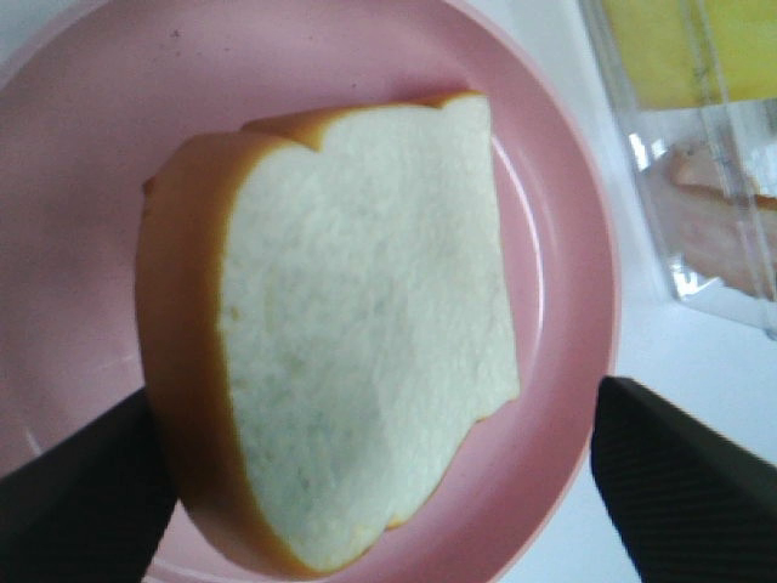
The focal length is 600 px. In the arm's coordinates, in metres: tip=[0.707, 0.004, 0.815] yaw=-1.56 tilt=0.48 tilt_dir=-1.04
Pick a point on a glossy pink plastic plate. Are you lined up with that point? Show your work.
Glossy pink plastic plate: pixel (125, 78)
Going straight down, the gripper lands at: (280, 332)
Error right in the image ≈ -0.042 m
Error up in the image ≈ 0.073 m
Image right, in the arm's axes = (cos(yaw), sin(yaw)) = (cos(-1.56), sin(-1.56)) = (0.011, -1.000)
Image up, in the arm's axes = (-sin(yaw), cos(yaw)) = (1.000, 0.011)
Move = error right × image right + error up × image up = -0.042 × (0.011, -1.000) + 0.073 × (1.000, 0.011) = (0.073, 0.043) m
Goal = tip + move = (0.707, 0.004) + (0.073, 0.043) = (0.780, 0.047) m
Length of the move = √(0.073² + 0.043²) = 0.085 m
Lined up (within 0.02 m)? 0.085 ≥ 0.02, so no
